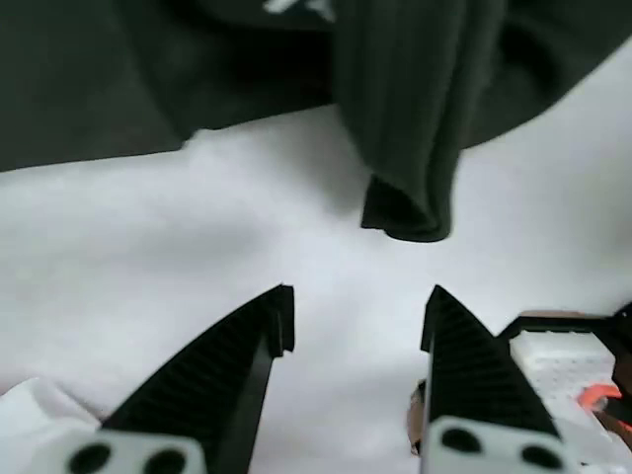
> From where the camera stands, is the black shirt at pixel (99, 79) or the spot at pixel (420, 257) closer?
black shirt at pixel (99, 79)
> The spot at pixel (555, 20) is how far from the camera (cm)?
14.2
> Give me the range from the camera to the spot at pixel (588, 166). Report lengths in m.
0.184
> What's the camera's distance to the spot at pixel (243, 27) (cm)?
13.2
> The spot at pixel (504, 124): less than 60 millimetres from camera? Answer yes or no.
No.
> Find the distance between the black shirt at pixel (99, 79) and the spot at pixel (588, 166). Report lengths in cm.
18.3
